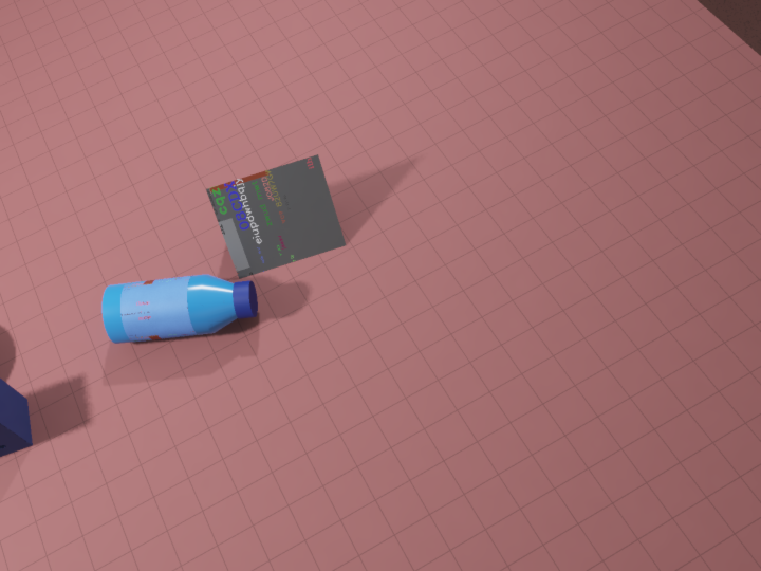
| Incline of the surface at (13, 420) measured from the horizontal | 90 deg |
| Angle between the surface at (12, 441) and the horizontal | 90 deg |
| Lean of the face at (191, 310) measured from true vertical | 51 deg |
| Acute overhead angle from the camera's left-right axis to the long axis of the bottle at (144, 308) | 4 deg |
